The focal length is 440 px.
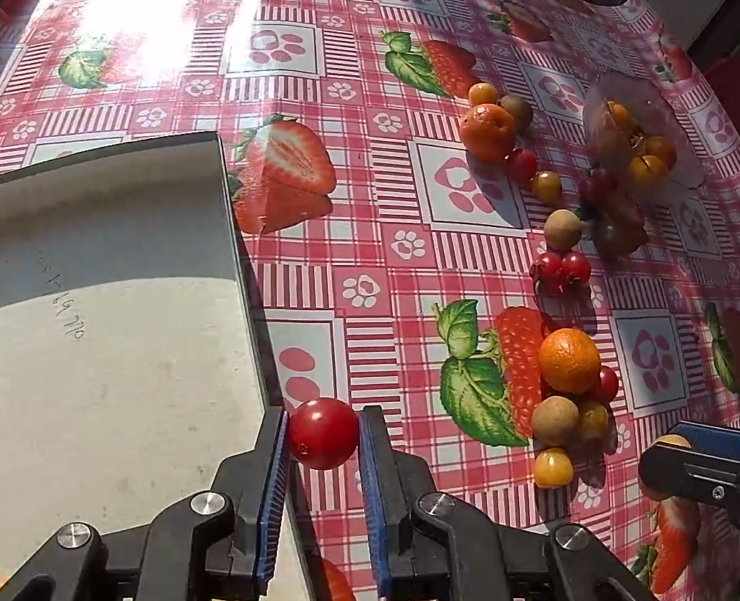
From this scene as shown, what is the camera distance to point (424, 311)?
233mm

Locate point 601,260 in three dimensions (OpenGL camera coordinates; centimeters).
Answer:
(16.3, 2.8, -28.0)

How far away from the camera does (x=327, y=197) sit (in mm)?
246

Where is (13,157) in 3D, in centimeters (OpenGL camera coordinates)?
(-22.9, 9.6, -20.8)

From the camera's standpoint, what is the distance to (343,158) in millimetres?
259

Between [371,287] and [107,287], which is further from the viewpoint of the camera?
[371,287]

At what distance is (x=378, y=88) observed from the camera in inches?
11.47

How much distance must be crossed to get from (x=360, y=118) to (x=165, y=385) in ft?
0.666

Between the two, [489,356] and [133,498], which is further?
[489,356]

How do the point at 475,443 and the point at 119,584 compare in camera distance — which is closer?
the point at 119,584

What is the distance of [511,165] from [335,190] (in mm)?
122

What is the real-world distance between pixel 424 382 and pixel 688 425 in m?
0.137

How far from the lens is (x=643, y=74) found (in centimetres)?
42.2

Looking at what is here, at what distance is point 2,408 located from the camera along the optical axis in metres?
0.156

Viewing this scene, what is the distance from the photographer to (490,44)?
35.2cm

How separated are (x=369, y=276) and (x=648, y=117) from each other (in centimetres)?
32.1

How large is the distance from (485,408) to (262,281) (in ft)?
0.432

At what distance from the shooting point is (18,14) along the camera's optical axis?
0.245m

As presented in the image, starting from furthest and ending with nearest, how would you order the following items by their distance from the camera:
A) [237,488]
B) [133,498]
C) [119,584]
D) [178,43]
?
[178,43]
[133,498]
[237,488]
[119,584]

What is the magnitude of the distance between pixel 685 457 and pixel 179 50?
0.385 meters

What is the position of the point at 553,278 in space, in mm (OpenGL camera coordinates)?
(107, 13, -243)

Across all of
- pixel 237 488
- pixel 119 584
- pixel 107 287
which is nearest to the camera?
pixel 119 584

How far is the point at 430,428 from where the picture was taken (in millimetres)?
211
